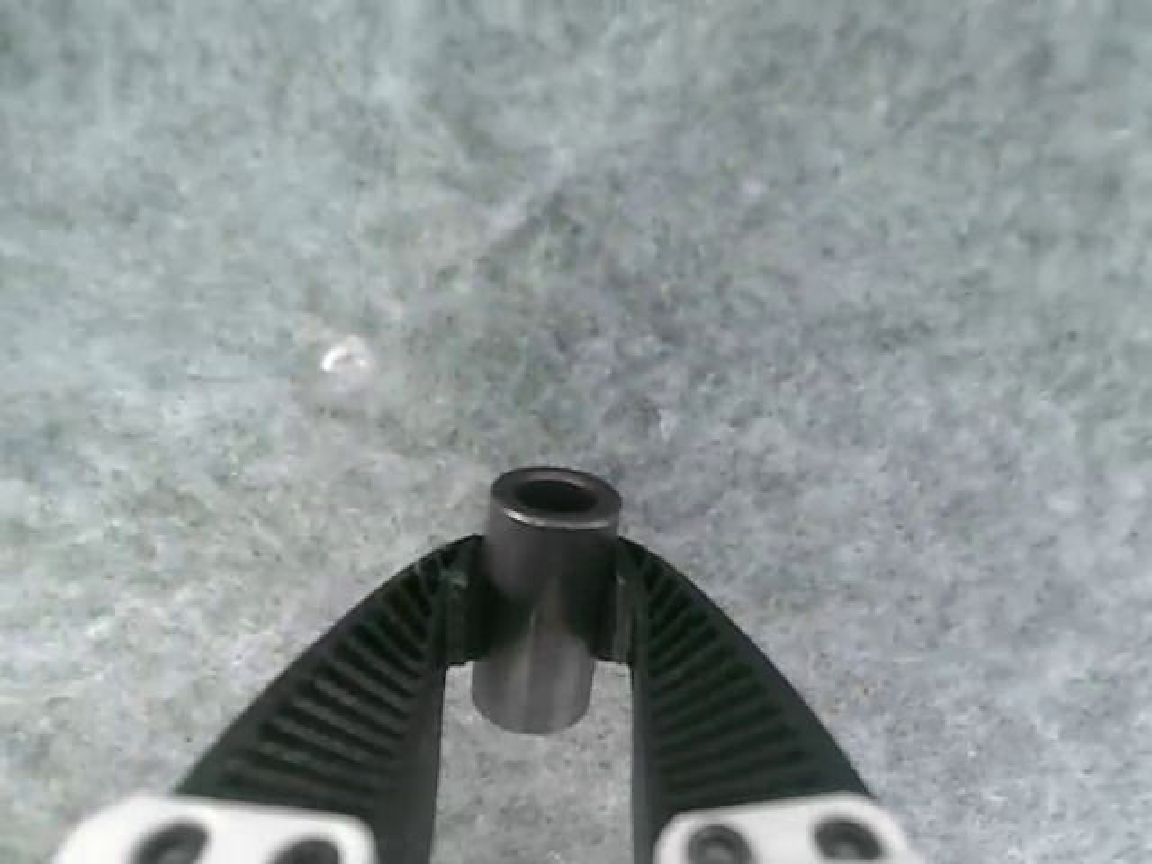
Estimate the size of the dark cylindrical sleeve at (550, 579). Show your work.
Real size: about 3.9 cm
Edge pixels: (538, 732), (560, 469)
Apparent size = sqrt((560 - 538)^2 + (732 - 469)^2) = 264 px
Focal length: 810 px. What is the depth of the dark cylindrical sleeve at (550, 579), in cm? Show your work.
Depth = focal length * real size / apparent size = 810 * 3.9 / 264 = 12.0 cm
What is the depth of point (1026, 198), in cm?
11.6
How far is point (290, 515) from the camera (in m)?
0.131
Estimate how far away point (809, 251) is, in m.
0.118
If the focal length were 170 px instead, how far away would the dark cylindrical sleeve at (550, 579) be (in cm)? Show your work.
Depth = focal length * real size / apparent size = 170 * 3.9 / 264 = 2.5 cm
